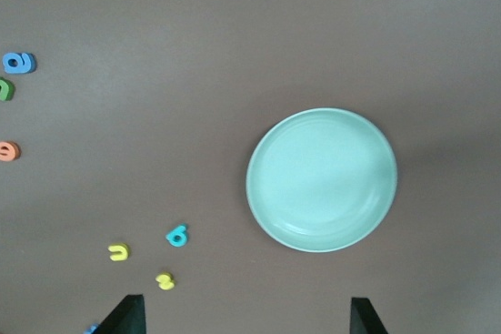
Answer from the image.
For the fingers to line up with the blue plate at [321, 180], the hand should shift 8 cm right.
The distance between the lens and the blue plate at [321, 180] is 49 cm.
